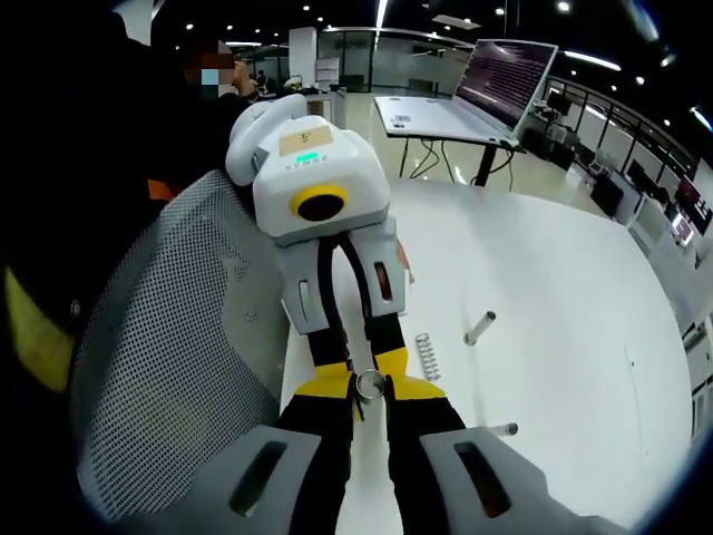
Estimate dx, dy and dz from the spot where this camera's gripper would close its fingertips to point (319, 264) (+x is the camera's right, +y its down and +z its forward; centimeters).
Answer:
(-3.4, -6.7, 2.8)

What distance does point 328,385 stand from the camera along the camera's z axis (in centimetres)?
9.5

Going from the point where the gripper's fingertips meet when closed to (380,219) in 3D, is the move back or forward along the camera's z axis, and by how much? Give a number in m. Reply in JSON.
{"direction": "forward", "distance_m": 0.020}

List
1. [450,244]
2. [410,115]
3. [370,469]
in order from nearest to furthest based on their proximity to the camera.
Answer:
[370,469]
[450,244]
[410,115]

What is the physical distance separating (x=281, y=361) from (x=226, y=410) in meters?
0.11

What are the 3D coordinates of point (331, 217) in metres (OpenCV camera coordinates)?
(-0.019, -0.030, 0.127)

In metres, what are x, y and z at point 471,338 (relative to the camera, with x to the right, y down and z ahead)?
(0.120, 0.074, 0.240)

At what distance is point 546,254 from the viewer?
35.5 centimetres

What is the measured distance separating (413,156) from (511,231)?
2378 millimetres

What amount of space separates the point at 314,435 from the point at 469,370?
0.730 ft

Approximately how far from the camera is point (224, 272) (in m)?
0.21

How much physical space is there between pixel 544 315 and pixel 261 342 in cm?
38.3

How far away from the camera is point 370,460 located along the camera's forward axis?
0.553ft

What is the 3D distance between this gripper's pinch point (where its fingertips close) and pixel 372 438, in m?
0.11

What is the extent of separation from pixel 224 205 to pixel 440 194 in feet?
1.31

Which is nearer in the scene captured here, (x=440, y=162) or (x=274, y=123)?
(x=274, y=123)

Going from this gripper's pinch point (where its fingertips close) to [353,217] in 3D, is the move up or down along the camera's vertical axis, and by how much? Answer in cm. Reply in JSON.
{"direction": "up", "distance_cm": 9.3}

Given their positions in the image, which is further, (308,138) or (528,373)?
(528,373)

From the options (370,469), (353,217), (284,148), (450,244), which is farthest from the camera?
(450,244)

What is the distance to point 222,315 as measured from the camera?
195 mm

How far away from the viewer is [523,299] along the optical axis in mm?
290

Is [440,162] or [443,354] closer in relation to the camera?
[443,354]

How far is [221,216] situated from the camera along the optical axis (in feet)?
0.66

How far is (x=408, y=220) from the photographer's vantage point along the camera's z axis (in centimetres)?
39.1

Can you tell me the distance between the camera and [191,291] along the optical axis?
166 mm

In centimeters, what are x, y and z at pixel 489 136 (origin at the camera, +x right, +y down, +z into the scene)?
(22.7, -24.9, 33.7)

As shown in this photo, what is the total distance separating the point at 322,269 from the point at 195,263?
12.6cm
